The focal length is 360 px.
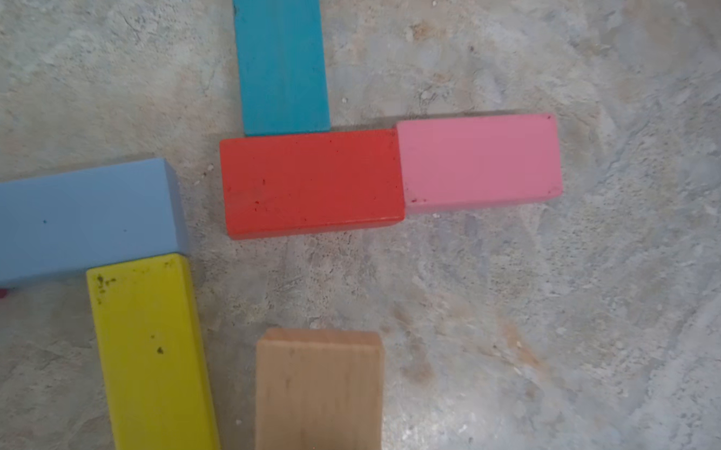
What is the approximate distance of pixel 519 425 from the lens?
0.14 m

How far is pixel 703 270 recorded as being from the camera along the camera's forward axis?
0.16 meters

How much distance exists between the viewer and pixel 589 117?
0.526 feet

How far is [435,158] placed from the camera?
0.421 ft

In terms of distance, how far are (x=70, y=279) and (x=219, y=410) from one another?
2.46 inches

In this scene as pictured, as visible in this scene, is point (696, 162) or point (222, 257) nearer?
point (222, 257)

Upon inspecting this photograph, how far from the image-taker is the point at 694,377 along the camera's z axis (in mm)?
157

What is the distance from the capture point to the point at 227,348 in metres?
0.11

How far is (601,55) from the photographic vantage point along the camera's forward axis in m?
0.17

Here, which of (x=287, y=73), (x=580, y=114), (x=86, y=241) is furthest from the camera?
(x=580, y=114)

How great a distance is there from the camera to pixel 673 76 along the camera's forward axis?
172mm

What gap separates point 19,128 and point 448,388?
0.17 metres

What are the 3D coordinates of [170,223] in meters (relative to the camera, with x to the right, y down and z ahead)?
(-0.058, 0.000, 0.105)

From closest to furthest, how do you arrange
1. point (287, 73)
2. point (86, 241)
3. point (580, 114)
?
point (86, 241), point (287, 73), point (580, 114)

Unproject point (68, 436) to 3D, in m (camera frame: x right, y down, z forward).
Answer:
(-0.092, 0.062, 0.098)

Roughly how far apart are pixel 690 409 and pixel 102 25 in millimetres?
259

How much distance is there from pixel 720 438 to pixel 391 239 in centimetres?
15.8

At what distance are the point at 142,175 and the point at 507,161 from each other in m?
0.12

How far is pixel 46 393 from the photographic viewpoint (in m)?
0.10

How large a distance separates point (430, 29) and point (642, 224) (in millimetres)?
111

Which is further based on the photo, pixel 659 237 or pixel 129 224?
pixel 659 237

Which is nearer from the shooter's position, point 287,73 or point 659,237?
point 287,73

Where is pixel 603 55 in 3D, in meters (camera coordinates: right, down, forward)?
(0.095, -0.061, 0.165)
